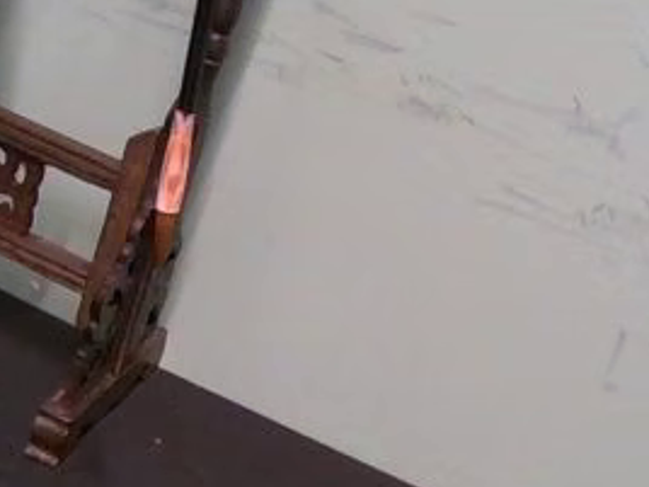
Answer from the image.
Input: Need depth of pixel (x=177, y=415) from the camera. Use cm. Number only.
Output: 41.5
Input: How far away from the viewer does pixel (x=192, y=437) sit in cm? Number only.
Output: 40.3
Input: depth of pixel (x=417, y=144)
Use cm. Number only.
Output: 38.4
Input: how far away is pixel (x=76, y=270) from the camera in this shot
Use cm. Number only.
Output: 38.1
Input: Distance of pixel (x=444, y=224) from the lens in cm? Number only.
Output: 38.9
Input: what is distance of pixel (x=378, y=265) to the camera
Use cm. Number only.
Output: 40.2
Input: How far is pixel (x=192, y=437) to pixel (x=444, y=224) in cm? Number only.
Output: 13.9
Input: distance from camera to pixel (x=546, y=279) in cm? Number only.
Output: 38.2
